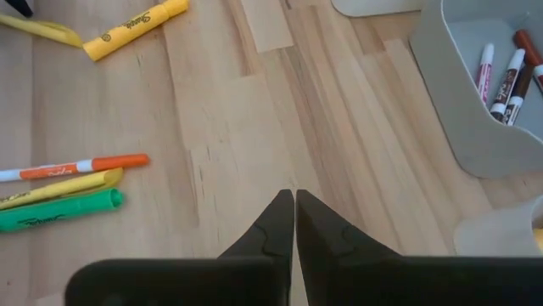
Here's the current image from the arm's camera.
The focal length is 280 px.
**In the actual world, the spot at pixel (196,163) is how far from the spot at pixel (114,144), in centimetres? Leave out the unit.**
8.1

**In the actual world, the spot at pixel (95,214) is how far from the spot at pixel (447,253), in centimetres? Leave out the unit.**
30.1

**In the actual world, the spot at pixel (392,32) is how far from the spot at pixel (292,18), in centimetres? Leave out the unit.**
11.4

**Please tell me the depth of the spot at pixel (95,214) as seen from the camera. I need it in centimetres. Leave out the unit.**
23.5

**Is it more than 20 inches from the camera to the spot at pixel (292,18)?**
no

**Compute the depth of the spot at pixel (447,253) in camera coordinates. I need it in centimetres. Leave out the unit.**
23.0

